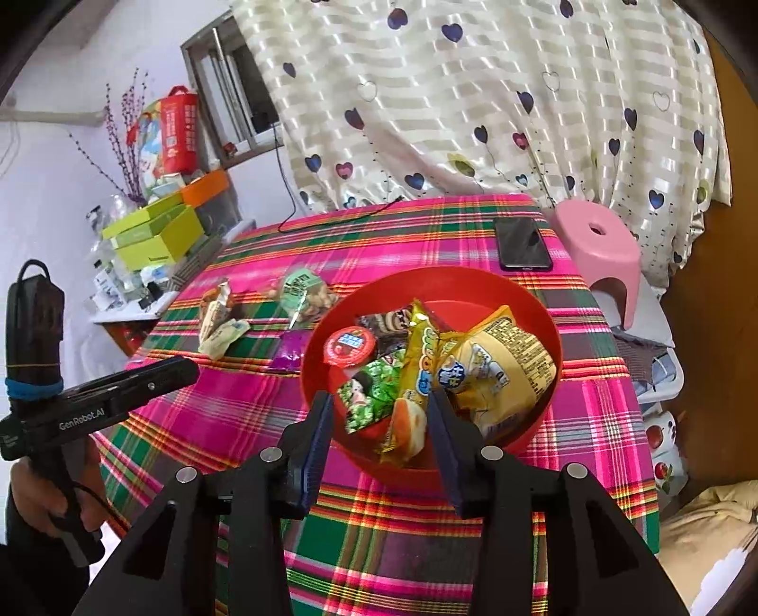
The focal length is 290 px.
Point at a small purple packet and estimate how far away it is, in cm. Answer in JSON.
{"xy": [288, 358], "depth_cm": 29.0}
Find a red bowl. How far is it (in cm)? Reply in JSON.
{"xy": [462, 296], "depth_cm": 31.4}
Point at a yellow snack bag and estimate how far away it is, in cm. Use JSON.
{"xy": [498, 371], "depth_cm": 18.2}
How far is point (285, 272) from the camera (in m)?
0.492
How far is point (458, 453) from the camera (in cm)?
7.9
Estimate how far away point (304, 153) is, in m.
0.612
